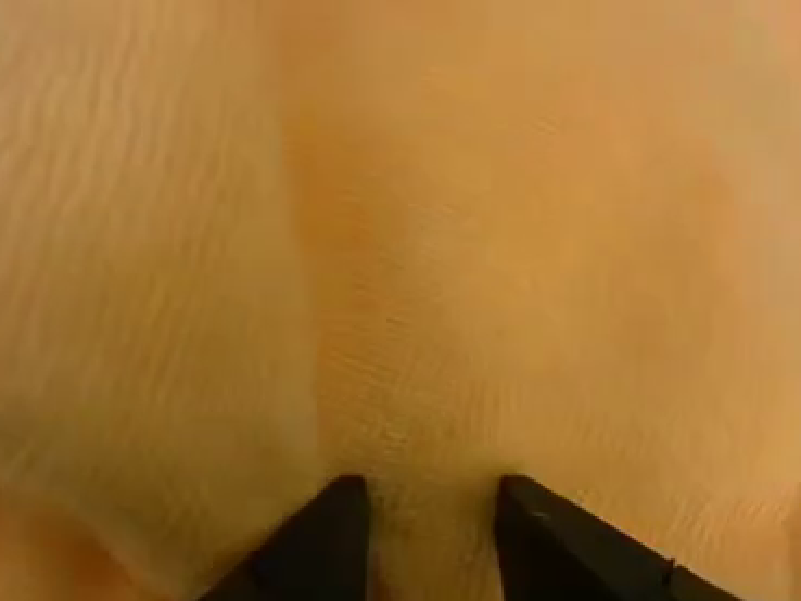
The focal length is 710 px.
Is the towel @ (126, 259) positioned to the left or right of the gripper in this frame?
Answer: left
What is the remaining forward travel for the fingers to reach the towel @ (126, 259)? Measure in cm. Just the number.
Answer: 0.5
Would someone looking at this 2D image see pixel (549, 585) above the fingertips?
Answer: no
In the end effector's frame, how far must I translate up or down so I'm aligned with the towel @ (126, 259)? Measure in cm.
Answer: 3.9 up
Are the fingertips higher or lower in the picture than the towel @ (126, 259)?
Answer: lower
